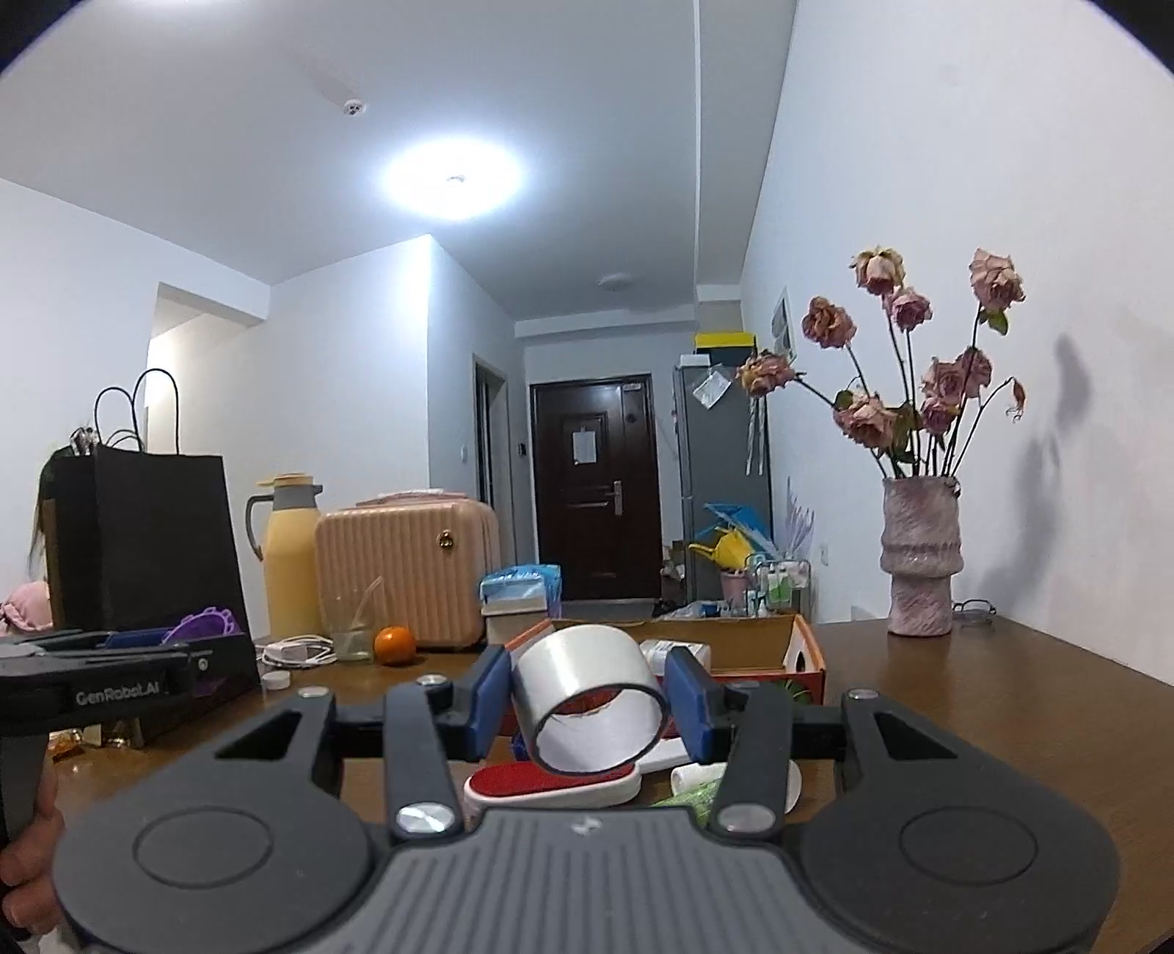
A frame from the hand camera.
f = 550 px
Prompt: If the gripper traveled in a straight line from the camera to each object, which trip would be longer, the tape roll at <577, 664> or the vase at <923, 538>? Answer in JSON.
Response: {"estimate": "the vase"}

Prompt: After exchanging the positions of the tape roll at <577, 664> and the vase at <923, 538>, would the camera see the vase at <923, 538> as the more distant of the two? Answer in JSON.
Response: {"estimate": "no"}

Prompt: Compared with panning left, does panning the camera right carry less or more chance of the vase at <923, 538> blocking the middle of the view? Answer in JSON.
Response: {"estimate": "more"}

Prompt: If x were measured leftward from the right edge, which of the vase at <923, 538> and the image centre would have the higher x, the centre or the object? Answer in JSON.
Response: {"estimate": "the centre"}

